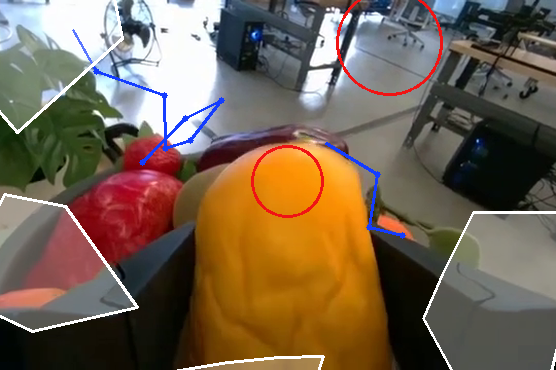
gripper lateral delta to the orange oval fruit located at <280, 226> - Left: 0.4 cm
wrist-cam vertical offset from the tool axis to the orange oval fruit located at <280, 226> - Up: 1.9 cm
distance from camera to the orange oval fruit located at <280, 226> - 7.8 cm
